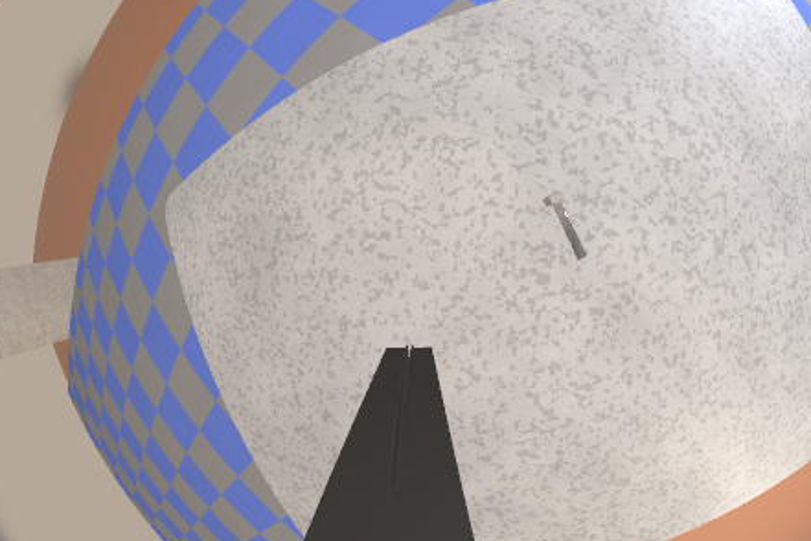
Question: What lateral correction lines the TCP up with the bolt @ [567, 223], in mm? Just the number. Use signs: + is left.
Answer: -69

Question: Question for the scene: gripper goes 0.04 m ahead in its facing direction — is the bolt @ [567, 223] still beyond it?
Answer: Yes.

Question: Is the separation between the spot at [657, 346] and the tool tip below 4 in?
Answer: No.

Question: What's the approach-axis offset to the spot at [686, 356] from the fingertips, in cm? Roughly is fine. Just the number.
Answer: 5

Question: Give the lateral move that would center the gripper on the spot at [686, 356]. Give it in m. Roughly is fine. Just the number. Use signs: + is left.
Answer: -0.15

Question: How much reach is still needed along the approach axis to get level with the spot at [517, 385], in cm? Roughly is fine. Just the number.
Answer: 6

